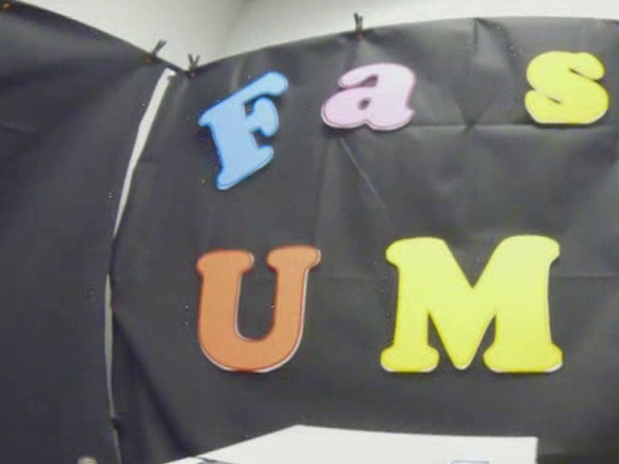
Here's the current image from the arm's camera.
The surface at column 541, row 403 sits 27.8 in from the camera.
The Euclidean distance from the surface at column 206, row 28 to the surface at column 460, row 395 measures 64.2 in.
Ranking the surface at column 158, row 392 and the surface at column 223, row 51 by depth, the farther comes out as the surface at column 223, row 51.
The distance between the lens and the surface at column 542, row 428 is 27.1 in.
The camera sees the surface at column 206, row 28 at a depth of 62.4 in.
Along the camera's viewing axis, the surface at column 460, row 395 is 30.9 in out.
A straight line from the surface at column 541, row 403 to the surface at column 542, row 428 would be 2.1 in long.
